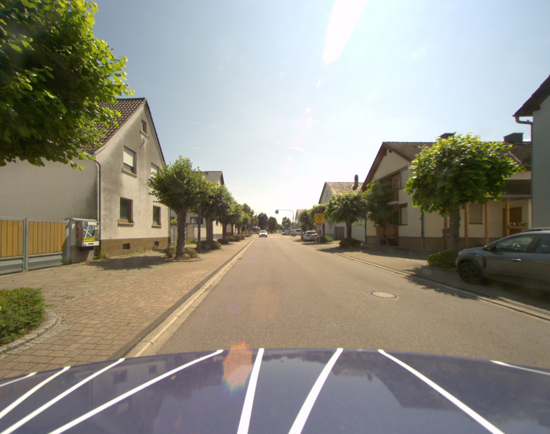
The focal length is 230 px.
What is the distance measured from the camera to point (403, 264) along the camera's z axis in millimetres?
12216

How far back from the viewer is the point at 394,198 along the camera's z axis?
18900 mm

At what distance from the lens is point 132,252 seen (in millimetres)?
12574

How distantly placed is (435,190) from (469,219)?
945 cm

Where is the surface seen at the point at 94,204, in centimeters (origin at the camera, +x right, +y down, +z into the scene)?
(-800, -53, 986)

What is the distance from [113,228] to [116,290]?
6607 mm

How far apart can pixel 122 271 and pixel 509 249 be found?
11.7 meters

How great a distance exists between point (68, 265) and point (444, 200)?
1428 centimetres

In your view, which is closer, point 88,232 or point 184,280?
point 184,280

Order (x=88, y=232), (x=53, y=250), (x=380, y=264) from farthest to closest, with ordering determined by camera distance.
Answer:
(x=380, y=264), (x=88, y=232), (x=53, y=250)

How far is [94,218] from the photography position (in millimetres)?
9842

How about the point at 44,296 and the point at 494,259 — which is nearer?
the point at 44,296

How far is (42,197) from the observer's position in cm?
974

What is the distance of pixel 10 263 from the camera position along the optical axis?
6.40 metres

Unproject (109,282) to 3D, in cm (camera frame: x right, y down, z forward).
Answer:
(-506, 200, 671)

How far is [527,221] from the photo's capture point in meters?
14.6

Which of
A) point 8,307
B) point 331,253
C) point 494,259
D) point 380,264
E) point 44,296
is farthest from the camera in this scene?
point 331,253

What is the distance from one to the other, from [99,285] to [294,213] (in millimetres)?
50159

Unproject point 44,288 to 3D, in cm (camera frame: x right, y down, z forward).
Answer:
(-612, 188, 570)

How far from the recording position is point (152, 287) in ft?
20.7

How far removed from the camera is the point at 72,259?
852cm

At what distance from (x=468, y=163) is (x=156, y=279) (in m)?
11.0

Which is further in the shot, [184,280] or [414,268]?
[414,268]
